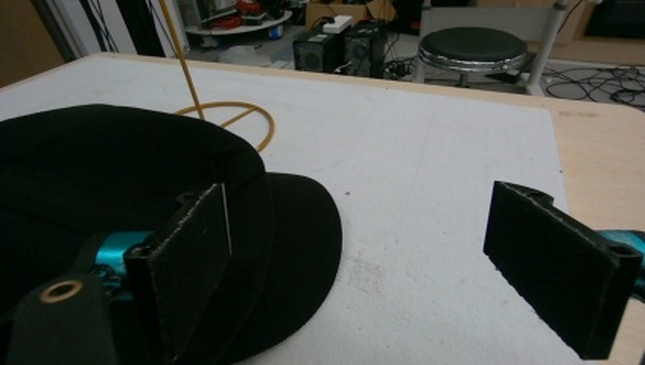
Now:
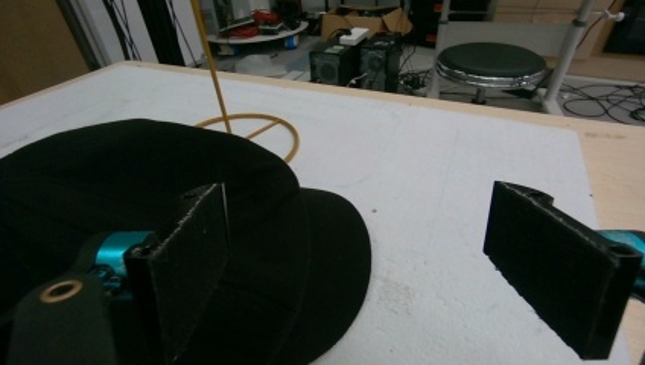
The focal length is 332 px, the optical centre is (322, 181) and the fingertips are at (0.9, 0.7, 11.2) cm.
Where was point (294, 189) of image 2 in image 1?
[259, 171]
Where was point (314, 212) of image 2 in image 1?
[280, 194]
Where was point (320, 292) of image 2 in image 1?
[289, 274]
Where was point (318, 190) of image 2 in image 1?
[291, 175]
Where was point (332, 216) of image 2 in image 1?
[301, 199]
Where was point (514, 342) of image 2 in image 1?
[481, 315]
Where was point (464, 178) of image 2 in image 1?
[438, 159]
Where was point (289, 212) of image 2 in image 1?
[253, 194]
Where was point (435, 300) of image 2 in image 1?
[405, 278]
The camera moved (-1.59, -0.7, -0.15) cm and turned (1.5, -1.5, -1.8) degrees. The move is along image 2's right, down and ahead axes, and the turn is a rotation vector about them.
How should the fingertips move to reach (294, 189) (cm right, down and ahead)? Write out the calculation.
Match in image 1: (259, 171)
Lens distortion: small
Corrected for the turn = (259, 171) rotated by (-1.5, 1.5, 1.8) degrees = (268, 178)
Disparity in x = 268 - 294 = -26 px
Pixels from centre = 268 - 322 = -54 px
Depth = (focal length * move right - pixels from centre * move ahead) / disparity = (332 * (-1.59) - (-54) * (-0.15)) / (-26) = (-527.88 - 8.1) / (-26) = -535.98 / (-26) = 20.6 cm
Right of the camera = (x - centre x) * depth / focal length = (294 - 322) * 20.6 / 332 = -1.7 cm
Down from the camera = (y - centre y) * depth / focal length = (189 - 181) * 20.6 / 332 = 0.5 cm
Offset = (right, down, depth) - fingertips = (-1.7, 0.5, 20.6) - (0.9, 0.7, 11.2) = (-2.6, -0.2, 9.4) cm
Is that point where the fingertips would close? no
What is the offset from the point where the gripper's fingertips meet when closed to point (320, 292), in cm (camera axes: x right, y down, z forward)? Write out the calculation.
Match in image 1: (289, 274)
Lens distortion: small
Corrected for the turn = (289, 274) rotated by (-1.5, 1.5, 1.8) degrees = (294, 282)
Disparity in x = 294 - 320 = -26 px
Pixels from centre = 294 - 322 = -28 px
Depth = (focal length * move right - pixels from centre * move ahead) / disparity = (332 * (-1.59) - (-28) * (-0.15)) / (-26) = (-527.88 - 4.2) / (-26) = -532.08 / (-26) = 20.5 cm
Right of the camera = (x - centre x) * depth / focal length = (320 - 322) * 20.5 / 332 = -0.1 cm
Down from the camera = (y - centre y) * depth / focal length = (292 - 181) * 20.5 / 332 = 6.9 cm
Offset = (right, down, depth) - fingertips = (-0.1, 6.9, 20.5) - (0.9, 0.7, 11.2) = (-1.0, 6.2, 9.3) cm
Is that point where the fingertips would close? no
